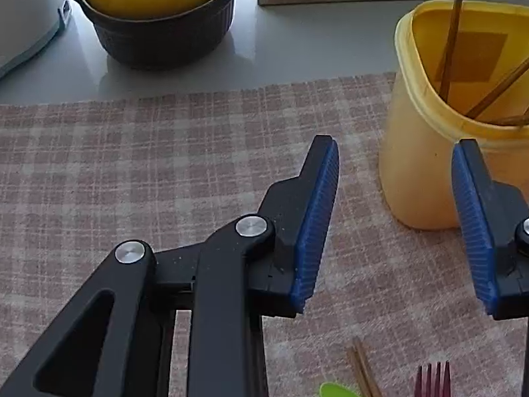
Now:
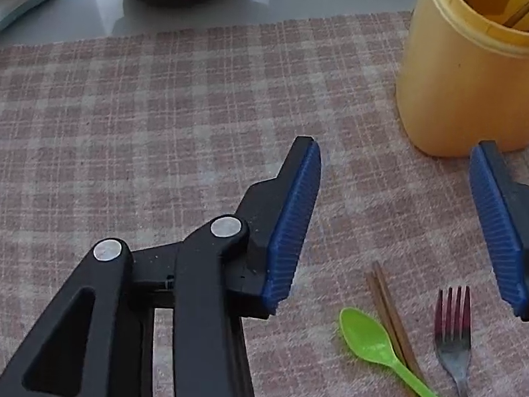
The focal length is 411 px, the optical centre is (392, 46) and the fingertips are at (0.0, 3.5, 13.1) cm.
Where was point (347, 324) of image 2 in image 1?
out of view
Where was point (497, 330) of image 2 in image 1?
out of view
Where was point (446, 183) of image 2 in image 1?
[428, 256]
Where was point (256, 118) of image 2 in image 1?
[236, 192]
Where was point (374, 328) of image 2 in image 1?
out of view
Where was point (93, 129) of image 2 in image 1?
[78, 198]
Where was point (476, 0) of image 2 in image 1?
[459, 72]
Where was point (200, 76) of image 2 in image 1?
[181, 146]
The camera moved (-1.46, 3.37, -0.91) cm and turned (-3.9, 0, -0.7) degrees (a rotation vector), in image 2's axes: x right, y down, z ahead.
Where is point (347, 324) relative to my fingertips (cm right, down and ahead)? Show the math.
Same point in image 1: out of view, so can't triangulate
Estimated depth ≈ 19.3 cm
Right of the camera ≈ -2.5 cm
Down from the camera ≈ 15.7 cm
Offset = (right, down, depth) − fingertips = (-2.5, 15.7, 19.3) − (0.0, 3.5, 13.1) = (-2.5, 12.2, 6.2) cm
If I closed now, would that point be between the fingertips? no
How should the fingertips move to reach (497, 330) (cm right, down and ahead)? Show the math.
Same point in image 1: out of view, so can't triangulate
Estimated depth ≈ 21.4 cm
Right of the camera ≈ 6.9 cm
Down from the camera ≈ 18.4 cm
Offset = (right, down, depth) − fingertips = (6.9, 18.4, 21.4) − (0.0, 3.5, 13.1) = (6.9, 14.9, 8.3) cm
If I closed now, would that point be between the fingertips? no
